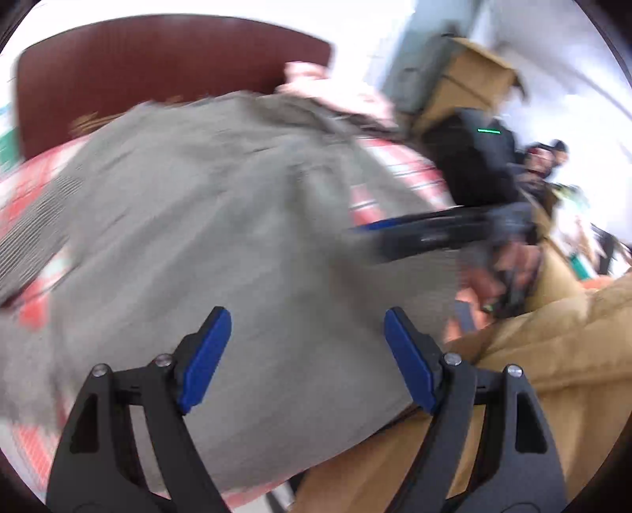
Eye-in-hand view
I need to know which is nearer the camera, pixel (256, 182) or pixel (223, 146).
Answer: Pixel (256, 182).
Which of these is closer to the viewer: pixel (229, 162) or pixel (426, 375)?
Answer: Pixel (426, 375).
I'd like to know the distance between pixel (215, 134) and pixel (426, 375).
Answer: 40.3 centimeters.
For pixel (215, 134) and pixel (245, 241), which is farther from the camera?
Answer: Pixel (215, 134).
Where along the depth axis is pixel (222, 239), counting from the camera?
Answer: 21.0 centimeters.
